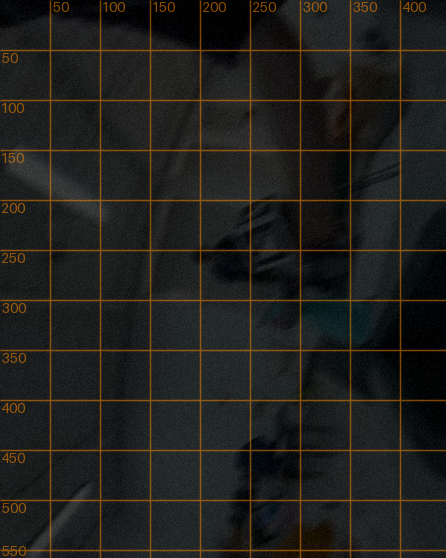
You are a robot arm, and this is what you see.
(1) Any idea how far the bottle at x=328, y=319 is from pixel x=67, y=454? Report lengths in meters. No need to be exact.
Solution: Roughly 3.5 meters
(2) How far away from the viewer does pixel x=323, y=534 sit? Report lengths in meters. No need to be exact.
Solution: Roughly 0.7 meters
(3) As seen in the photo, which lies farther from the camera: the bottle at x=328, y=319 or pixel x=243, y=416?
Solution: Pixel x=243, y=416
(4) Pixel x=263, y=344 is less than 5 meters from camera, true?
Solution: Yes
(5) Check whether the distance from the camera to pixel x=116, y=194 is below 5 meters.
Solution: Yes
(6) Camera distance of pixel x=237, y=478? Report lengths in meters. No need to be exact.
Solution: Roughly 2.6 meters
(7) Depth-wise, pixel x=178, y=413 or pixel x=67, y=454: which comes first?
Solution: Pixel x=67, y=454
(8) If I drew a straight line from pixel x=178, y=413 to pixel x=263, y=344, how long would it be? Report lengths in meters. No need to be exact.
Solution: Roughly 1.6 meters
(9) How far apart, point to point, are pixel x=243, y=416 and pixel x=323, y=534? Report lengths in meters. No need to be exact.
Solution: Roughly 2.1 meters
